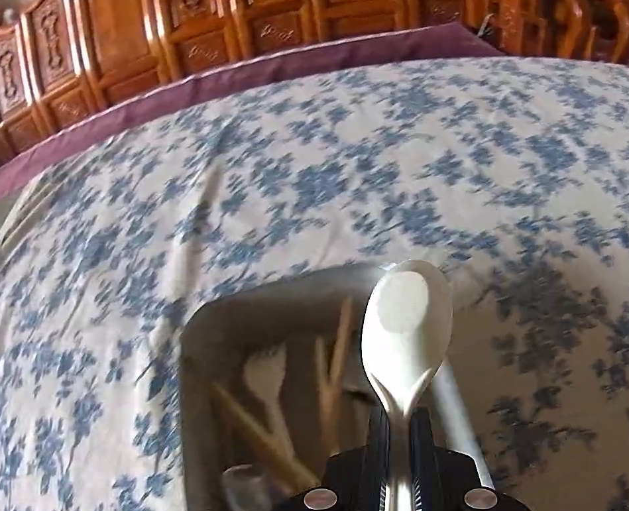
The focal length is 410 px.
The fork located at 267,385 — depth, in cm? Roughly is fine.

Close to 21 cm.

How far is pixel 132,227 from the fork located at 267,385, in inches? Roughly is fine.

They're about 10 in apart.

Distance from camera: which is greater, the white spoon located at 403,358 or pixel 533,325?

Pixel 533,325.

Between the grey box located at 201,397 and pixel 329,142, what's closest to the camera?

The grey box located at 201,397 is nearer.

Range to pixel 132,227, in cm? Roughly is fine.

Looks like 38 cm.

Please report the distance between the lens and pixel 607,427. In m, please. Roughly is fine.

Somewhere near 0.17 m.

